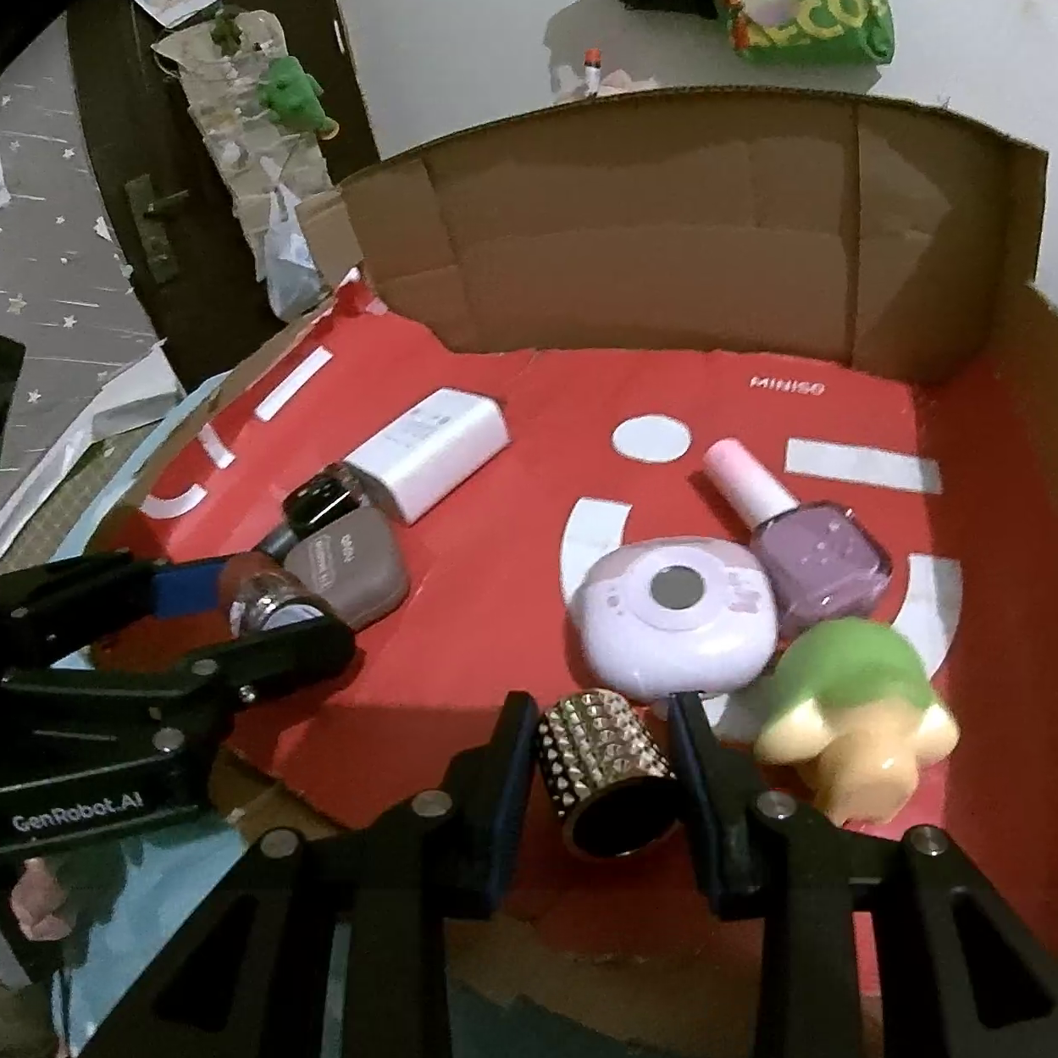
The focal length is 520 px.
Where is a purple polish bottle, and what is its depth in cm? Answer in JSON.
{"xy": [810, 555], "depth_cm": 13.3}
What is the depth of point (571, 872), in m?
0.107
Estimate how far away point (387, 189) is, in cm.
21.3
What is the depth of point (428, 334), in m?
0.285
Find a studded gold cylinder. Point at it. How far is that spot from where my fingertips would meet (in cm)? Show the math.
Where the fingertips would meet: pixel (605, 719), depth ~ 12.9 cm
Studded gold cylinder: pixel (606, 768), depth ~ 9.1 cm
Ahead = object depth - fingertip depth = 9.1 - 12.9 = -3.8 cm
Right of the fingertips ~ 0.0 cm
Down from the fingertips ~ -0.1 cm
Distance = sqrt(ahead**2 + right**2 + down**2) = sqrt((-3.8)**2 + 0.0**2 + (-0.1)**2) = 3.8 cm
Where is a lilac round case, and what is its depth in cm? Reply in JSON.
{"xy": [673, 628], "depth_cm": 12.2}
